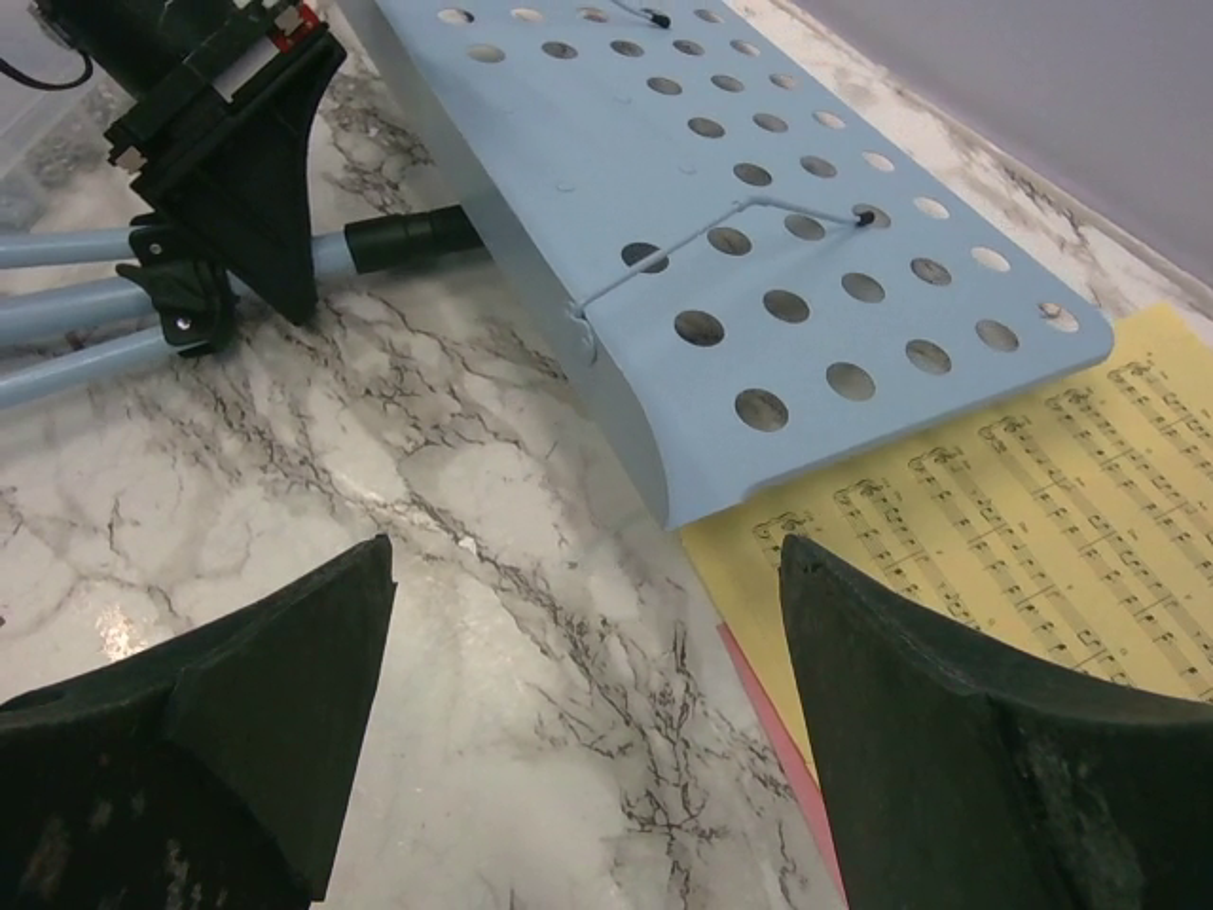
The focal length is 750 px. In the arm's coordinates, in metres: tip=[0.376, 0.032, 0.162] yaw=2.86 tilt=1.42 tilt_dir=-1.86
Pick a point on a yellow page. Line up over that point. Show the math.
Yellow page: pixel (1047, 520)
Going straight down, the gripper lands at: (576, 725)
Error right in the image ≈ 0.205 m
Error up in the image ≈ 0.085 m
Image right, in the arm's axes = (cos(yaw), sin(yaw)) = (cos(2.86), sin(2.86)) = (-0.961, 0.278)
Image up, in the arm's axes = (-sin(yaw), cos(yaw)) = (-0.278, -0.961)
Move = error right × image right + error up × image up = 0.205 × (-0.961, 0.278) + 0.085 × (-0.278, -0.961) = (-0.221, -0.025) m
New position = tip + move = (0.376, 0.032) + (-0.221, -0.025) = (0.155, 0.007) m
Distance to move = √((-0.221)² + (-0.025)²) = 0.222 m
Already lined up (within 0.02 m)? 0.222 ≥ 0.02, so no
